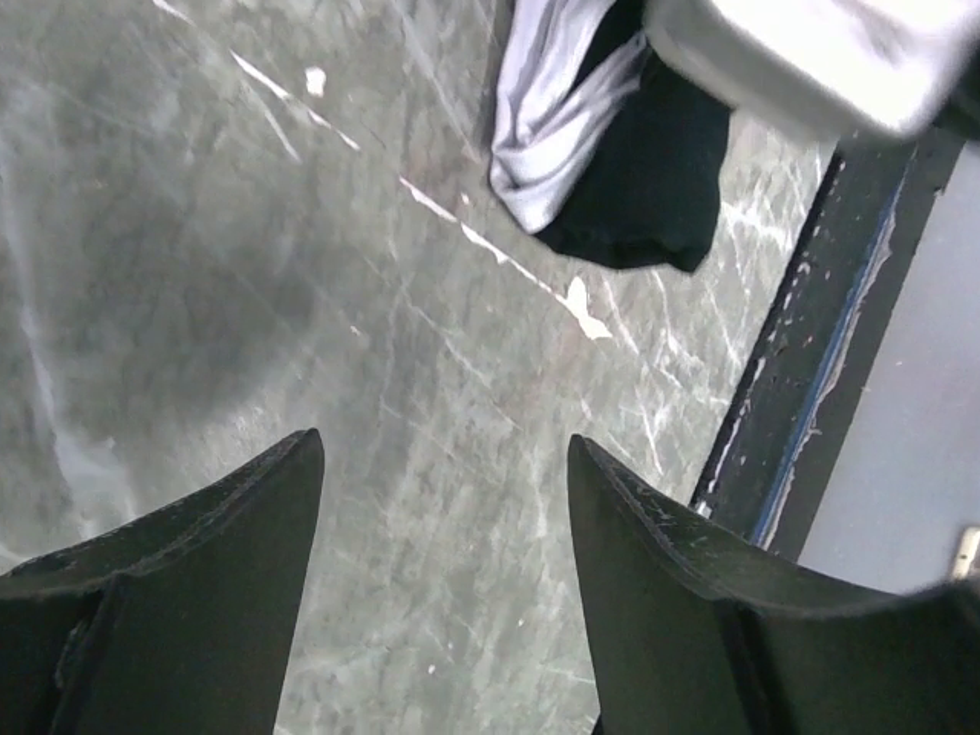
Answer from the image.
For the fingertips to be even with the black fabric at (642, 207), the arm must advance 100 millimetres.
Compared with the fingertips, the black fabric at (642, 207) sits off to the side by 62 millimetres right.
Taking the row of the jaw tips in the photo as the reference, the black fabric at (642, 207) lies above it.
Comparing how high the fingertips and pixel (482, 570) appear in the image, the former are higher.
